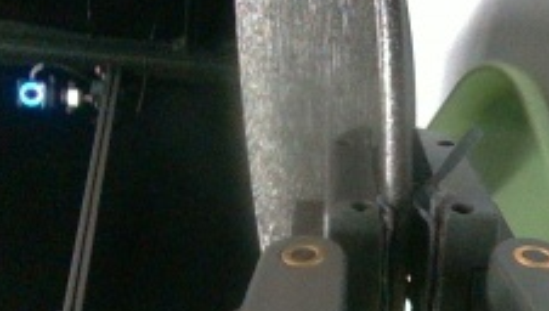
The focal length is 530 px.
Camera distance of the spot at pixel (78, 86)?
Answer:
1.40m
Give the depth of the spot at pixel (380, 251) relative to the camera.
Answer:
0.08m
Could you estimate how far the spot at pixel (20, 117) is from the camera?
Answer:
1.41m
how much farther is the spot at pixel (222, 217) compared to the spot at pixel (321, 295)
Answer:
1.53m
